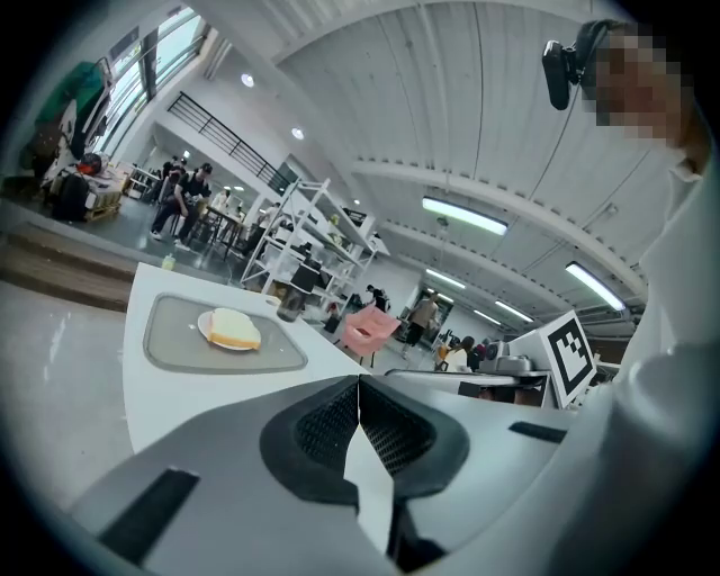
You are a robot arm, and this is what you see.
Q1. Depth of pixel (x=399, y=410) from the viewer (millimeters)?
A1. 69mm

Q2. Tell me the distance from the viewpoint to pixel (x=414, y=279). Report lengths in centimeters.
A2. 463.6cm

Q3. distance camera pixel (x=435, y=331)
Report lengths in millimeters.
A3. 5008mm

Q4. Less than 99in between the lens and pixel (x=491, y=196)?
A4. yes

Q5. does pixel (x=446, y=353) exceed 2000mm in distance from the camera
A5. yes

